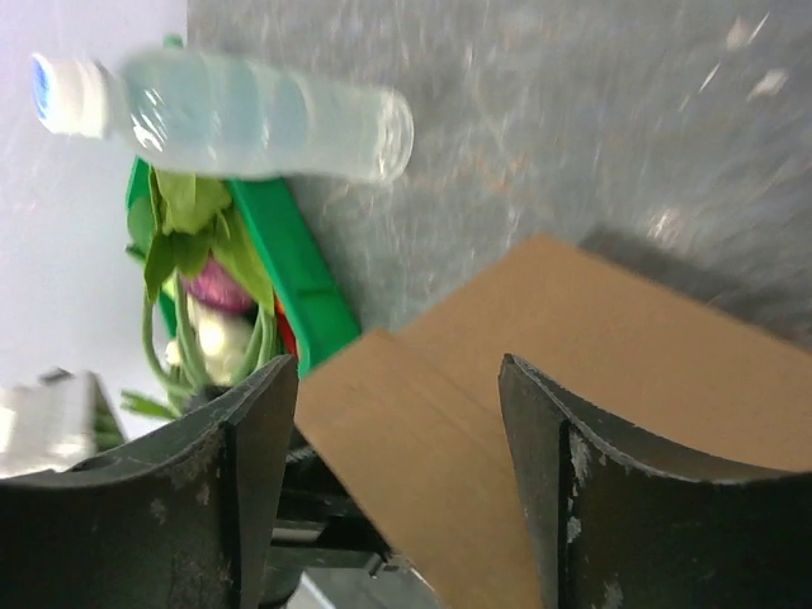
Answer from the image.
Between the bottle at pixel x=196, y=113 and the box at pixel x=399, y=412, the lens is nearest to the box.
